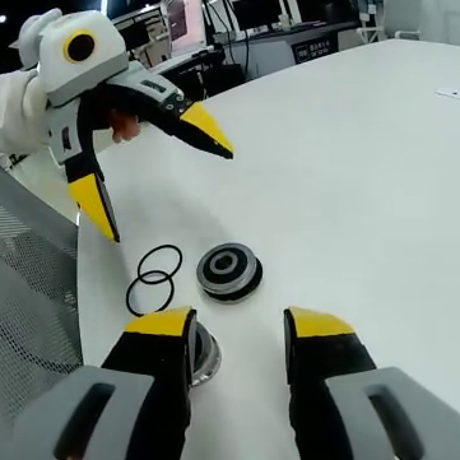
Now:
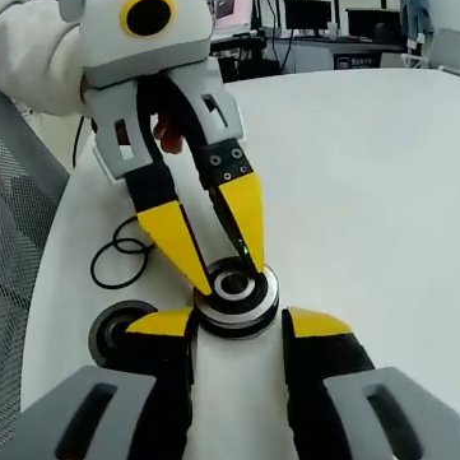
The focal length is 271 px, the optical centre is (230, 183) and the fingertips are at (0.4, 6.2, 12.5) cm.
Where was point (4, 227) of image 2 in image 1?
[21, 296]
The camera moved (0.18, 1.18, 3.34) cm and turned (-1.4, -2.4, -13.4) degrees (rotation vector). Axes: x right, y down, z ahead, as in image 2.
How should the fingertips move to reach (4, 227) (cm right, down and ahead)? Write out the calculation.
In image 1: (21, 296)
Lens distortion: too large to triangulate
Estimated depth ≈ 18.9 cm
Right of the camera ≈ -21.7 cm
Down from the camera ≈ 4.2 cm
Offset = (right, down, depth) − fingertips = (-21.7, 4.2, 18.9) − (0.4, 6.2, 12.5) = (-22.1, -2.0, 6.4) cm
Would the fingertips close on that exact spot? no
